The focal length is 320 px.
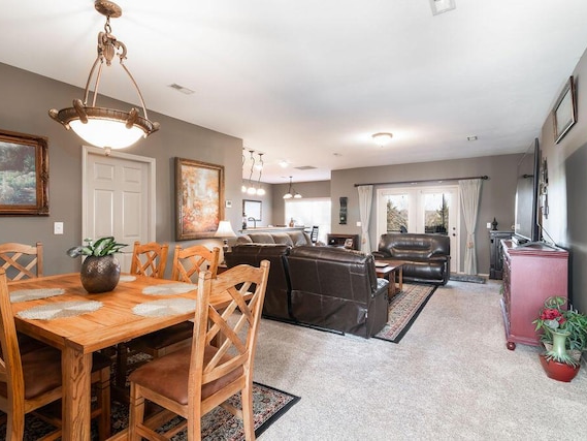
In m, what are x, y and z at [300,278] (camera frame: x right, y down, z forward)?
(0.07, 0.61, 3.36)

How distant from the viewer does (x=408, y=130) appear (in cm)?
489

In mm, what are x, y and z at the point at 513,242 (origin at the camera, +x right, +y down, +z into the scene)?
(2471, 246, 3695)

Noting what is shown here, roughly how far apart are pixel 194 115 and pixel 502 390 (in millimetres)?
4224

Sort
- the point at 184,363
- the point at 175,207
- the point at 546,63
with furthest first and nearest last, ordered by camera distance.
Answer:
1. the point at 175,207
2. the point at 546,63
3. the point at 184,363

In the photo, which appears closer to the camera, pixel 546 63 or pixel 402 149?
pixel 546 63

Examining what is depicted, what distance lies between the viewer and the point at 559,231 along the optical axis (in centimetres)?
350

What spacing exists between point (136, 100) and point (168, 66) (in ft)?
3.66

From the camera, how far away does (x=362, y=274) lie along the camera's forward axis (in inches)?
117

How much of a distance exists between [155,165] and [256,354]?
8.91ft

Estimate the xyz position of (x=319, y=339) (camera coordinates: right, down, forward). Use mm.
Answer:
(246, 1152, 3125)

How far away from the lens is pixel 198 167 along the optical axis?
4.65 meters

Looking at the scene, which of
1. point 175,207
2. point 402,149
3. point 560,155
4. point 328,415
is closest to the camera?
point 328,415

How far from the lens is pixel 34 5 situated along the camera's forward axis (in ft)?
6.66

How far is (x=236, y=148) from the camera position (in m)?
5.40

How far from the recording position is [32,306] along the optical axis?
1673 millimetres

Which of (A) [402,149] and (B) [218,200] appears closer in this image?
(B) [218,200]

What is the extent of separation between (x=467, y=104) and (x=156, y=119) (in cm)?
383

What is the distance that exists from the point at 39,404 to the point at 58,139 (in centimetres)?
268

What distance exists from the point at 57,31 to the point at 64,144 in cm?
120

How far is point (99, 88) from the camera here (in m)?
3.35

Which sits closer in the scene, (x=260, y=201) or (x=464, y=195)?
(x=464, y=195)

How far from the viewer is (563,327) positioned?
7.99 feet
